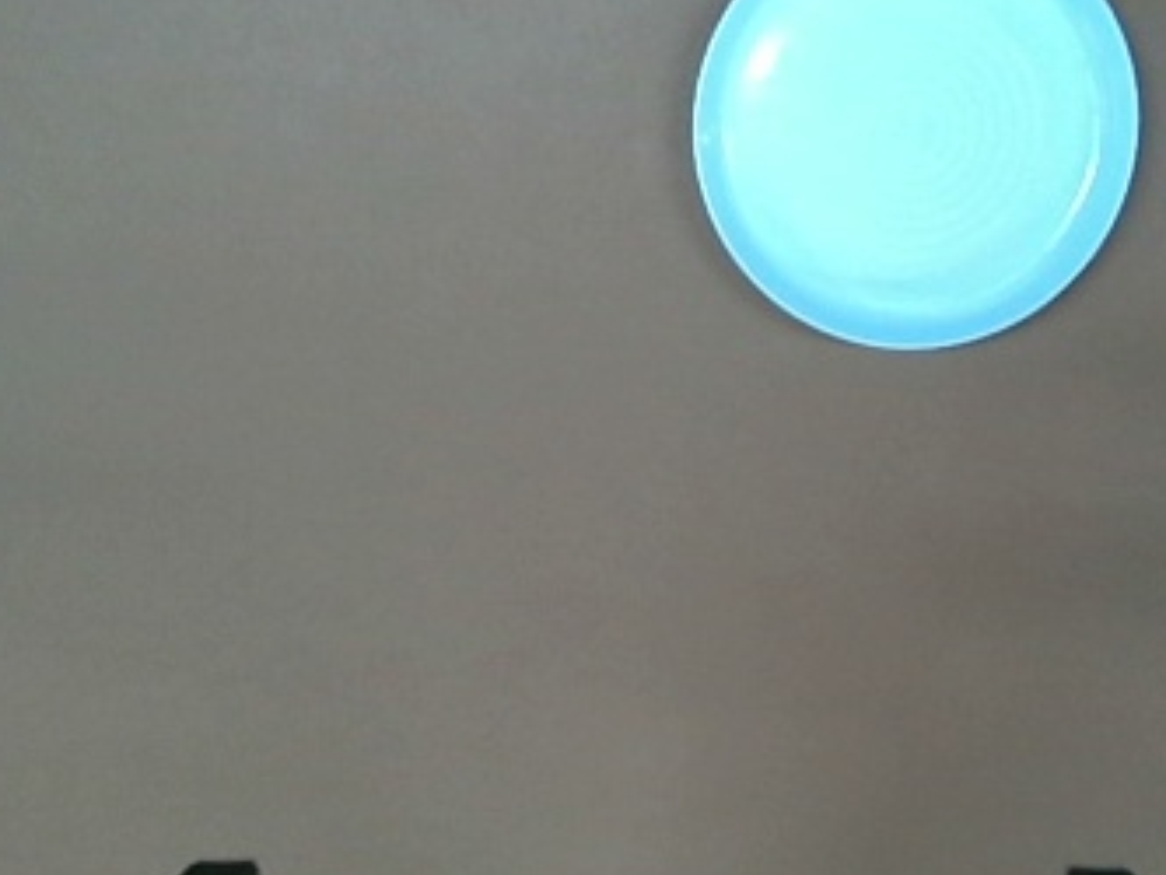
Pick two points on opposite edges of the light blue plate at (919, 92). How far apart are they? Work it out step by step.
True span ≈ 18.5 cm
Edges: (695, 124), (1136, 124)
Span in the image = 1136 − 695 = 441 px
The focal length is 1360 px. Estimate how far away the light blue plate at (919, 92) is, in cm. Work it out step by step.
Distance = focal length × true span ÷ span in the image = 1360 × 18.5 ÷ 441 = 57.1 cm
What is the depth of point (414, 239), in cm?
61.7
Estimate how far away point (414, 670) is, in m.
0.662
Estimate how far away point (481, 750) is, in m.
0.668
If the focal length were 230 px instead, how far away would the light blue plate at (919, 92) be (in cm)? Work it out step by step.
Distance = focal length × true span ÷ span in the image = 230 × 18.5 ÷ 441 = 9.6 cm
